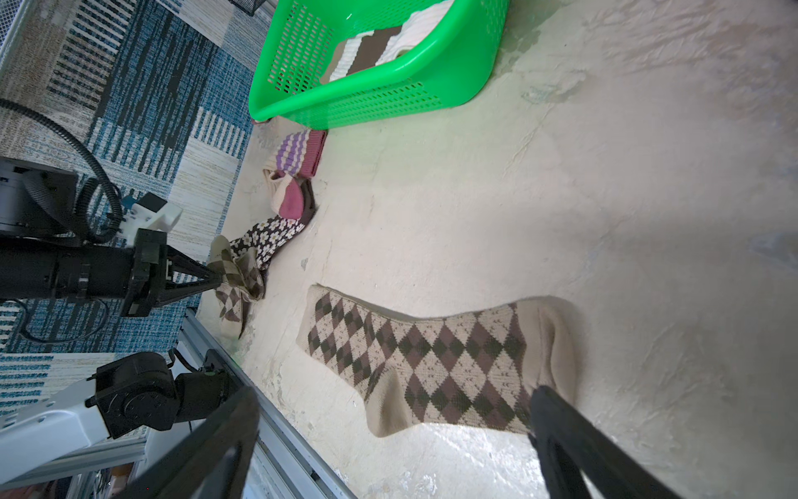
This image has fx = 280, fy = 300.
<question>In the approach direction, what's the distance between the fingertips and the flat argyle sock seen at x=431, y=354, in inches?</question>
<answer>Around 4.6 in to go.</answer>
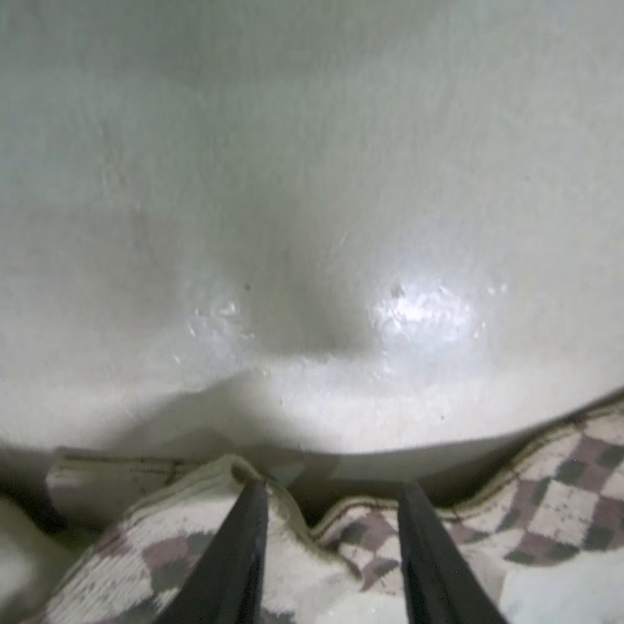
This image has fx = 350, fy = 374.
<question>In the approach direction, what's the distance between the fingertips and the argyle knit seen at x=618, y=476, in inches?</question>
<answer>Around 1.2 in to go.</answer>
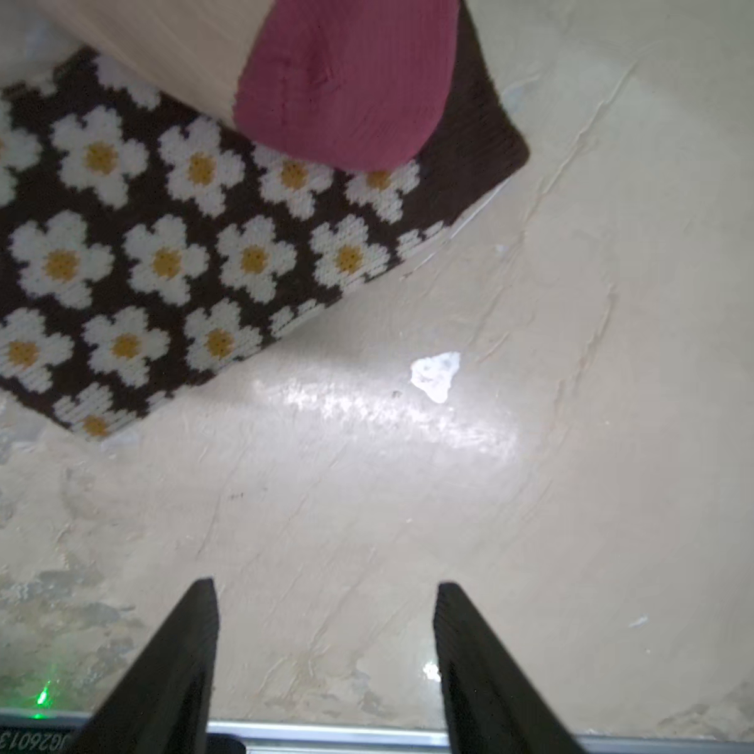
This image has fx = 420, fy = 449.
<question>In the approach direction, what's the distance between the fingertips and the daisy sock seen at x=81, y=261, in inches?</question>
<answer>Around 1.5 in to go.</answer>
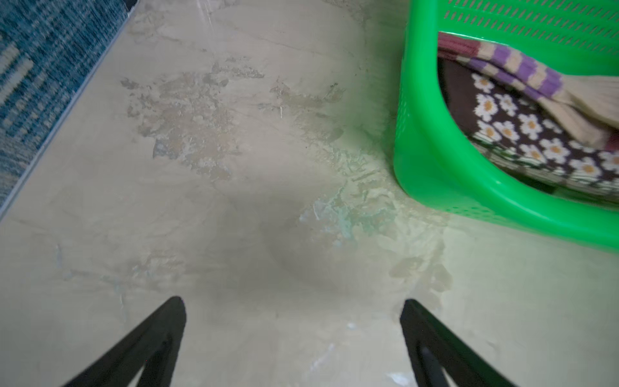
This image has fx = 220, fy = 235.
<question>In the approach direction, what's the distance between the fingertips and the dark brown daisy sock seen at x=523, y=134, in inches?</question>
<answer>Around 4.0 in to go.</answer>
